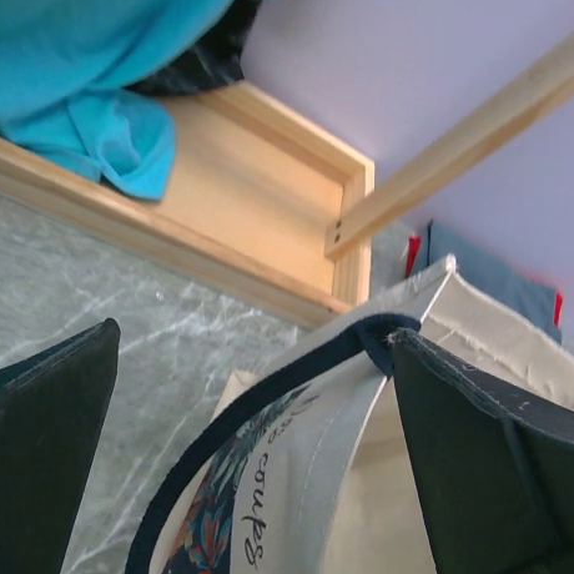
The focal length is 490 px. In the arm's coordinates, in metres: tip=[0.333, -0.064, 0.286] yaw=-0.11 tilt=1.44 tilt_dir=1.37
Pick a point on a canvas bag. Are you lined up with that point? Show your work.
Canvas bag: pixel (333, 491)
Spot straight below the gripper: (56, 462)
Error right in the picture ≈ 0.050 m
Error up in the picture ≈ -0.038 m
Picture right, in the arm's axes = (cos(yaw), sin(yaw)) = (cos(-0.11), sin(-0.11)) = (0.994, -0.110)
Picture up, in the arm's axes = (-sin(yaw), cos(yaw)) = (0.110, 0.994)
Move = error right × picture right + error up × picture up = 0.050 × (0.994, -0.110) + (-0.038) × (0.110, 0.994) = (0.046, -0.043) m
Goal = tip + move = (0.333, -0.064) + (0.046, -0.043) = (0.379, -0.107) m
Length of the move = √(0.046² + (-0.043)²) = 0.063 m
Lined up (within 0.02 m)? 0.063 ≥ 0.02, so no
